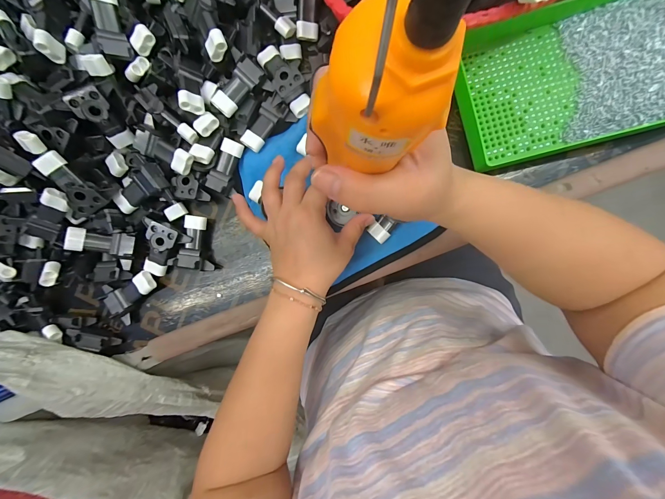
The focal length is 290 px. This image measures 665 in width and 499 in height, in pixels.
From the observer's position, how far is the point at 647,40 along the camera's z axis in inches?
11.76

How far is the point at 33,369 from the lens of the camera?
30.8 cm

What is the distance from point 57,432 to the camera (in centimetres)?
42.6

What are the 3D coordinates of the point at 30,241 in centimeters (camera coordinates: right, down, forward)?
(-35.1, -0.9, 33.4)

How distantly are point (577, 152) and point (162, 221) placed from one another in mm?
486

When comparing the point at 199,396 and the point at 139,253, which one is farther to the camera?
the point at 199,396

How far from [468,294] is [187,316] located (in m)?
0.37

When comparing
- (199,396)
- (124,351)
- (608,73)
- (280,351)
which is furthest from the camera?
(199,396)

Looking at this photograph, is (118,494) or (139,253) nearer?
(139,253)

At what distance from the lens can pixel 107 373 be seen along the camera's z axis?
34.0 cm

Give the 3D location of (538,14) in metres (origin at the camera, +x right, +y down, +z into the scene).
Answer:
(0.225, -0.257, 0.313)

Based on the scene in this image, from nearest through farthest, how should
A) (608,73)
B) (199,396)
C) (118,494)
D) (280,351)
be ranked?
(280,351) < (608,73) < (199,396) < (118,494)

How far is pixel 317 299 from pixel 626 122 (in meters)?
0.37

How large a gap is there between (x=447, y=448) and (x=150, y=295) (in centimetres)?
35.7

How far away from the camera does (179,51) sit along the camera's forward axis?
0.31 m

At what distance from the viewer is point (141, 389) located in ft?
1.19

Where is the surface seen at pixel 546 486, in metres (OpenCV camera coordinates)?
(0.118, 0.131, 0.159)

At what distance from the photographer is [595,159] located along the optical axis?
12.73 inches

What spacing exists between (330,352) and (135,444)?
17.48 inches

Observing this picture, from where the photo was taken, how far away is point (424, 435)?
8.28 inches

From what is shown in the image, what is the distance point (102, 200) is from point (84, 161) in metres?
0.06

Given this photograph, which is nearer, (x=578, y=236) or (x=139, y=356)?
(x=578, y=236)

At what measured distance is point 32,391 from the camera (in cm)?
30.5
